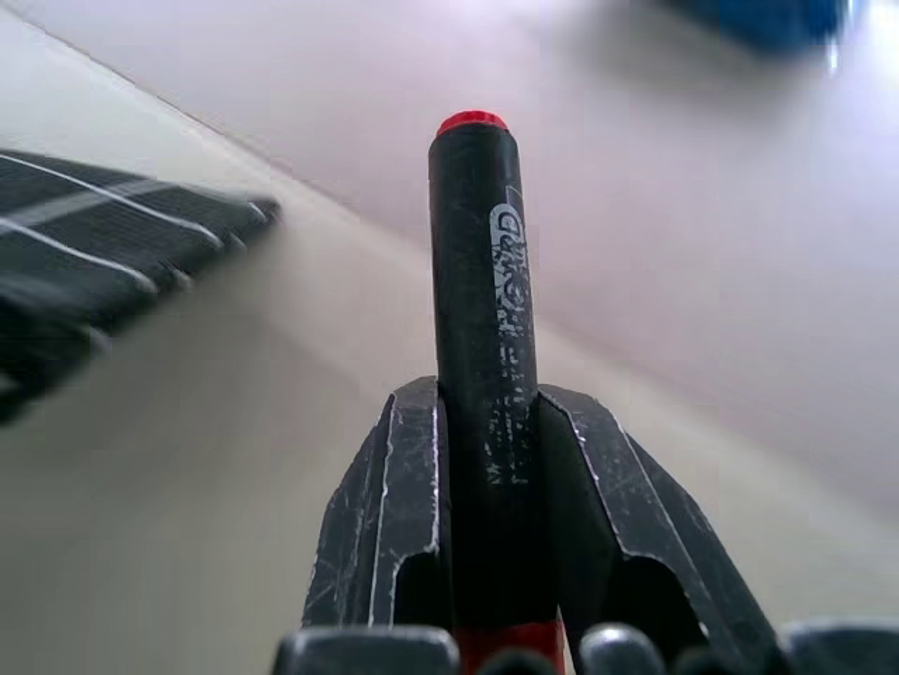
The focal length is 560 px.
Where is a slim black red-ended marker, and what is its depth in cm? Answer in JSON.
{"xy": [503, 591], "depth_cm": 7.4}
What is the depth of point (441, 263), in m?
0.097
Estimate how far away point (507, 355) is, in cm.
8.7
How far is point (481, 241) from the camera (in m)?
0.095
